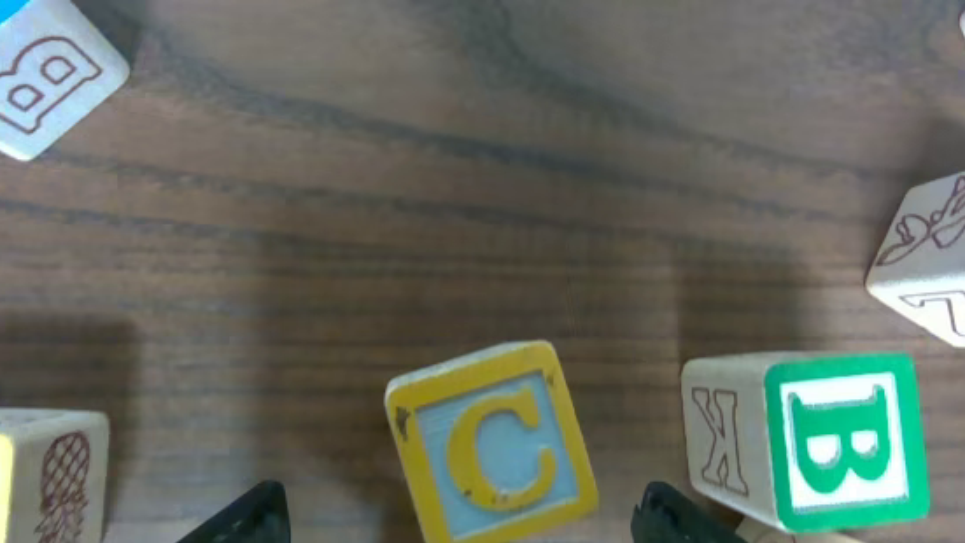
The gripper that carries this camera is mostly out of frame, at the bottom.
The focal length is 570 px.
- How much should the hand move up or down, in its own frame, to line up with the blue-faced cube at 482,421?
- Up 0.6 inches
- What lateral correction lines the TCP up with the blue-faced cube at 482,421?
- Right 0.2 inches
